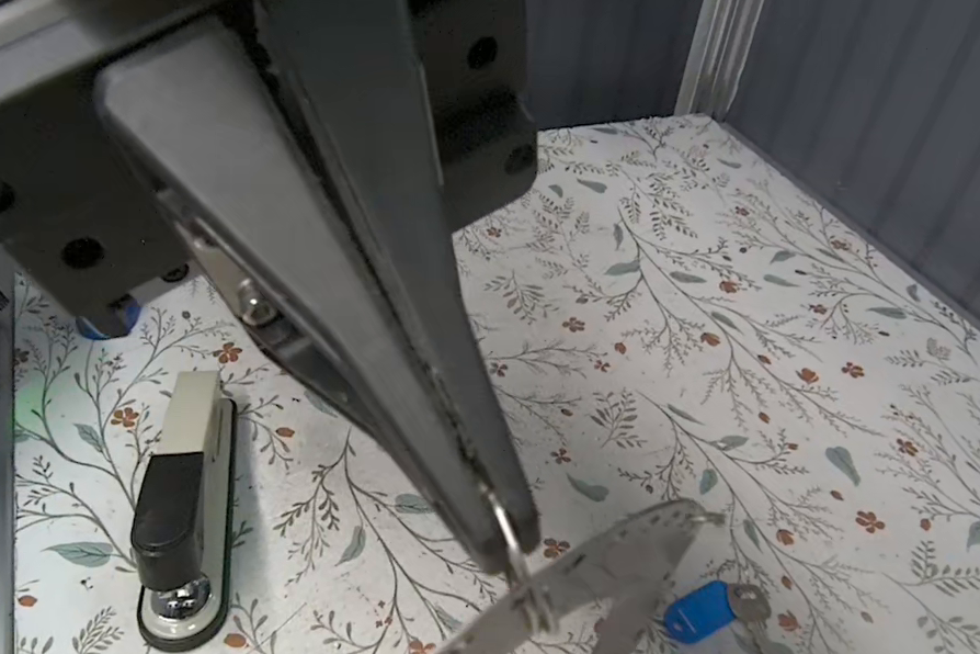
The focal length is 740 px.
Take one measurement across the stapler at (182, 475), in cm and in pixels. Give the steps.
Physical size ≈ 14.6 cm
Opposite edges: (177, 651), (186, 372)
Apparent size = sqrt((186 - 177)^2 + (651 - 372)^2) = 279 px
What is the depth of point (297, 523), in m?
0.413
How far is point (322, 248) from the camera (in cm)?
10.0
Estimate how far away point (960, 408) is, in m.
0.540
